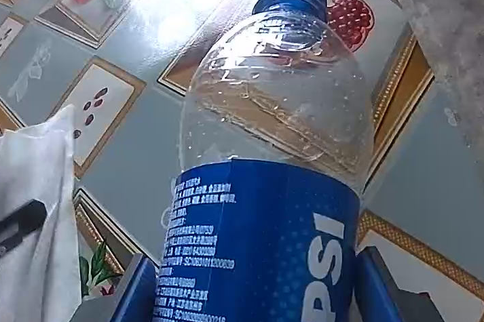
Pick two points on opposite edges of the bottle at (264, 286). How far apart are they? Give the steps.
Real size ≈ 5.0 cm
Edge pixels: (159, 275), (350, 295)
Size in pixels = √((350 − 159)² + (295 − 275)²) = 192 px
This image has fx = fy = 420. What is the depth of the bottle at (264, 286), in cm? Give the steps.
Distance = focal length × real size ÷ size in pixels = 420 × 5.0 ÷ 192 = 10.9 cm
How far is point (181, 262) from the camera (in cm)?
10.0
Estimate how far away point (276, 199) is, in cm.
10.0
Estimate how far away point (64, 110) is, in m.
0.251
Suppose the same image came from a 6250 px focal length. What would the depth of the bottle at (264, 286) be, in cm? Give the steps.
Distance = focal length × real size ÷ size in pixels = 6250 × 5.0 ÷ 192 = 162.8 cm
